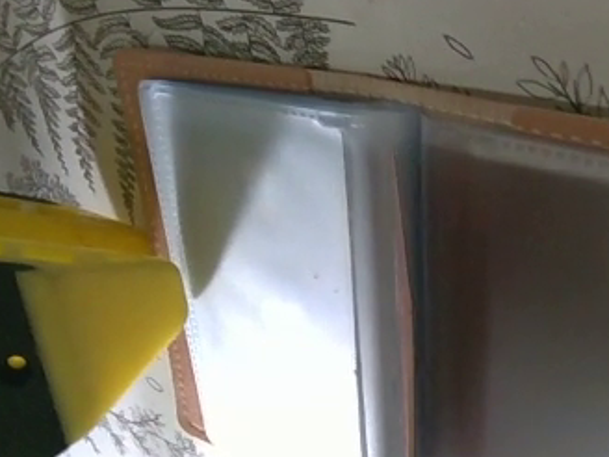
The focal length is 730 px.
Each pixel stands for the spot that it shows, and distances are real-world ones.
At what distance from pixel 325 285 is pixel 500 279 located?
0.038m

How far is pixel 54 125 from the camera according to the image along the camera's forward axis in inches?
8.38

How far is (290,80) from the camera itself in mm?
140

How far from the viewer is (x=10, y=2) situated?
0.206 m

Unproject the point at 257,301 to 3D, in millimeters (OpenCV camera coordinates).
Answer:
(-10, 17, 165)

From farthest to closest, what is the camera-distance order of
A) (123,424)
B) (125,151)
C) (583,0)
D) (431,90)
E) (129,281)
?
(123,424)
(125,151)
(129,281)
(431,90)
(583,0)

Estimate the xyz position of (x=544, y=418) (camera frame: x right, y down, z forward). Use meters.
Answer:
(0.042, 0.033, 0.121)

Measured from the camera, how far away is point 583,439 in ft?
0.382

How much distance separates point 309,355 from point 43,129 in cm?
11.0

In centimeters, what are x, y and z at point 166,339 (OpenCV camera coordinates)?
(-3.0, 2.4, 16.3)

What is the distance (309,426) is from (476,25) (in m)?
0.102

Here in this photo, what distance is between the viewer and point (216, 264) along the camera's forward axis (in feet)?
0.557

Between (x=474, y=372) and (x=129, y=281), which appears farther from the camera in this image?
(x=129, y=281)

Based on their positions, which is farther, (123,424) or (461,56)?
(123,424)

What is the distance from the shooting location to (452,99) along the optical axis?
0.377ft

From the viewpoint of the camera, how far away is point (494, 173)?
11.3cm

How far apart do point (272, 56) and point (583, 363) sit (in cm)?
8.0

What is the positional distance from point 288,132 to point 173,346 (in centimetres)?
9.3

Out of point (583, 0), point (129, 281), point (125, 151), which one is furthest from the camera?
point (125, 151)

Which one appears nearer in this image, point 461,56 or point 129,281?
point 461,56

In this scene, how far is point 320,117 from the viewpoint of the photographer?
5.02 inches

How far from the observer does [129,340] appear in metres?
0.155
